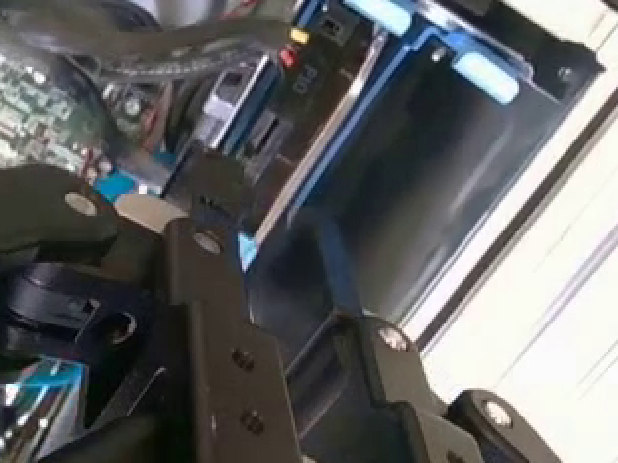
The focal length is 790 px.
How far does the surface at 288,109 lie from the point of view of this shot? The camera is separated from the surface at 288,109 by 205 mm.
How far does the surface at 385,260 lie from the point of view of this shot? The camera is separated from the surface at 385,260 by 264 mm.
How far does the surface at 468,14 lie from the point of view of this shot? The camera is separated from the surface at 468,14 by 195 mm.
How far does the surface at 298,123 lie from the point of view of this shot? The camera is separated from the surface at 298,123 by 207 mm.
